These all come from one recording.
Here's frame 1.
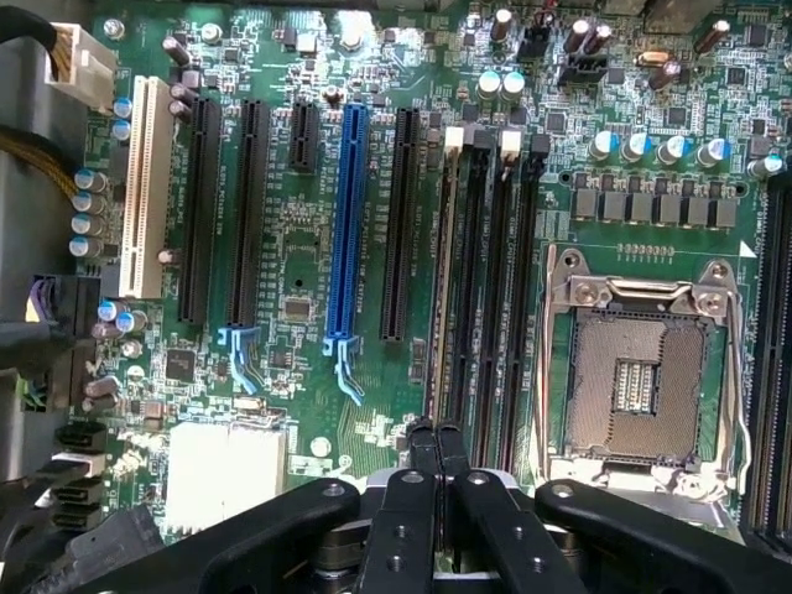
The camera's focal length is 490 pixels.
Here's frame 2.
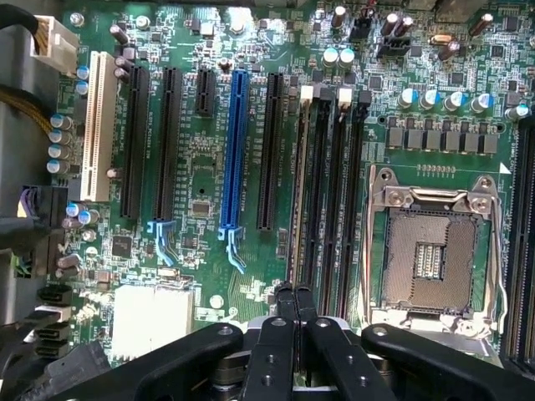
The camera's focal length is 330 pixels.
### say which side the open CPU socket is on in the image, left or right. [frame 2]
Right

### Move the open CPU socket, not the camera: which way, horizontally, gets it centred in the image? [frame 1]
Left

